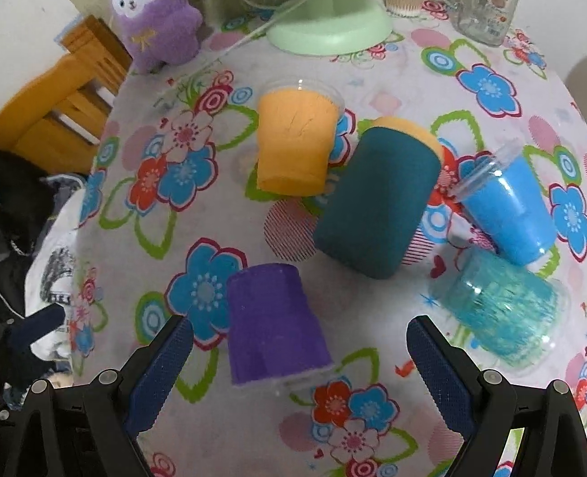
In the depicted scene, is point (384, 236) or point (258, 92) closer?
point (384, 236)

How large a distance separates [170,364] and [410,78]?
327 millimetres

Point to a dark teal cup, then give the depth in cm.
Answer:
[376,200], 17.0 cm

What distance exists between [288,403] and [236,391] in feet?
0.149

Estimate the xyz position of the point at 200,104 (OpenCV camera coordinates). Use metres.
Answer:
(-0.114, -0.163, 0.298)

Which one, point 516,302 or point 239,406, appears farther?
point 239,406

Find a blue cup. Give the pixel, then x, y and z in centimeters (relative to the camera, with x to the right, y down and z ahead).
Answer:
(506, 209), at (14.7, -2.1, 15.0)

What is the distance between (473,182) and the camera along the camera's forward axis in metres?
0.163

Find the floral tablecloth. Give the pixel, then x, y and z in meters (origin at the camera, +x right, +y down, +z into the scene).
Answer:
[257, 452], at (-0.033, 0.184, 0.186)

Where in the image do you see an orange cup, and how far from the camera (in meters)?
(295, 141), 0.191 meters

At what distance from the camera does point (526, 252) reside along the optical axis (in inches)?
5.90

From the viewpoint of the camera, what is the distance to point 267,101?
0.197 metres

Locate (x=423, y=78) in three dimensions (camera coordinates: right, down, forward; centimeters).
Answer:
(14.5, -18.0, 24.8)

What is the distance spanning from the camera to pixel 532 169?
7.78 inches

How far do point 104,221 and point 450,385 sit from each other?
1.182ft

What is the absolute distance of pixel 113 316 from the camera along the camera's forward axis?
0.247 meters

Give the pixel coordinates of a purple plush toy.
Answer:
[153, 11]

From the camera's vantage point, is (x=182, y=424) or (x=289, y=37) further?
(x=289, y=37)

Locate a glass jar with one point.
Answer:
(486, 2)

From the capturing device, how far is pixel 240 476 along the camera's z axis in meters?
0.180

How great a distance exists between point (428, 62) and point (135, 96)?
1.361 feet

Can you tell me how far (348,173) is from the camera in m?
0.187

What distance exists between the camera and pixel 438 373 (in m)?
0.079
